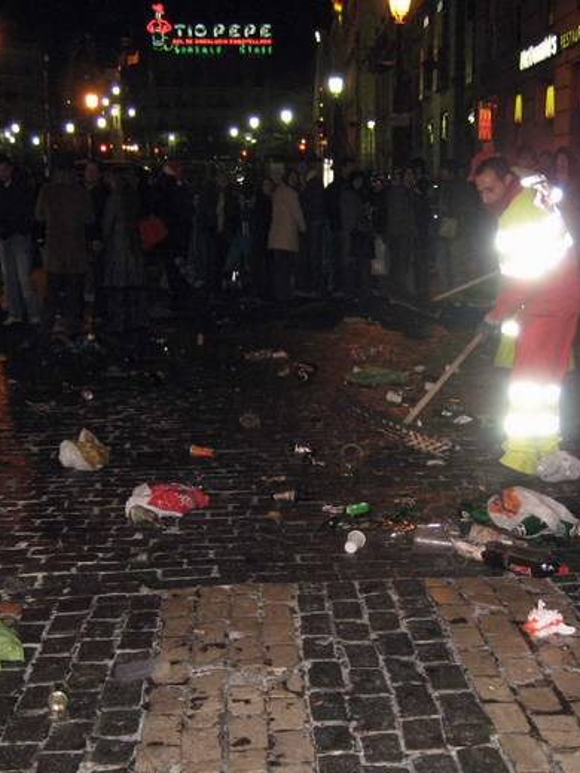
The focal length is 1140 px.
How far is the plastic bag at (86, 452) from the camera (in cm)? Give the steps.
Opposite edges: (58, 453), (108, 453)
True size: about 34.1 cm
Apparent size = 108 - 58 = 50 px
Depth = focal length * true size / apparent size = 1140 * 34.1 / 50 = 777.5 cm
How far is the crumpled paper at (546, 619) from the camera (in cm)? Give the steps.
Opposite edges: (535, 605), (574, 635)
True size: about 21.1 cm
Apparent size = sqrt((574 - 535)^2 + (635 - 605)^2) = 49 px
Depth = focal length * true size / apparent size = 1140 * 21.1 / 49 = 490.9 cm
